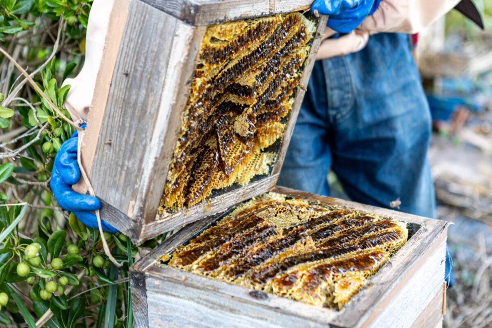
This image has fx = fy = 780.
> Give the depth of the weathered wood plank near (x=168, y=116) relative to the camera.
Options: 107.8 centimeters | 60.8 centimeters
107.8 centimeters
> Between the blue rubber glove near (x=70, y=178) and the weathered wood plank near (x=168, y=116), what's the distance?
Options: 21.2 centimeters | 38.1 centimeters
21.2 centimeters
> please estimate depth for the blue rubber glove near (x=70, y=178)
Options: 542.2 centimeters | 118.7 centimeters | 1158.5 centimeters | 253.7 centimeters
118.7 centimeters
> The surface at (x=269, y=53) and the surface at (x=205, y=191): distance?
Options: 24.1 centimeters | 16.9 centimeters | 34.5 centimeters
24.1 centimeters
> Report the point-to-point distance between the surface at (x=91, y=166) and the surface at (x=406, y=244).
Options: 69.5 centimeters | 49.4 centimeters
49.4 centimeters
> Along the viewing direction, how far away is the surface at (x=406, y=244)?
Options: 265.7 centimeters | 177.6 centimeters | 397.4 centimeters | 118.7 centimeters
118.7 centimeters
